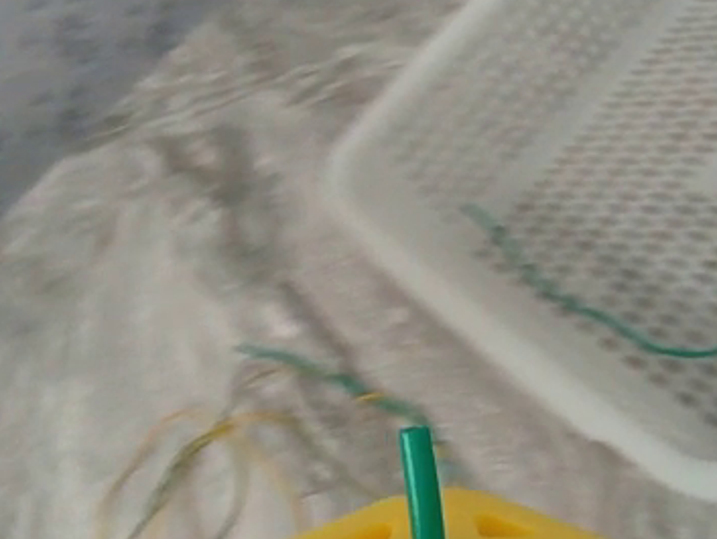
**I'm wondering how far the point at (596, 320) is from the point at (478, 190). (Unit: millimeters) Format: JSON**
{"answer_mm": 105}

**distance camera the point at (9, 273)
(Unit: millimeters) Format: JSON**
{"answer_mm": 650}

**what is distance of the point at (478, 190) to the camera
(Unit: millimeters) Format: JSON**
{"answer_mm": 465}

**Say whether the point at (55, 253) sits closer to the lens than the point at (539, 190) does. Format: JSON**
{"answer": false}

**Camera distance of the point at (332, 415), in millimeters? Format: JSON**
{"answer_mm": 468}

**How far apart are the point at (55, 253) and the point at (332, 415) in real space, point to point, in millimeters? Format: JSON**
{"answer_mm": 294}

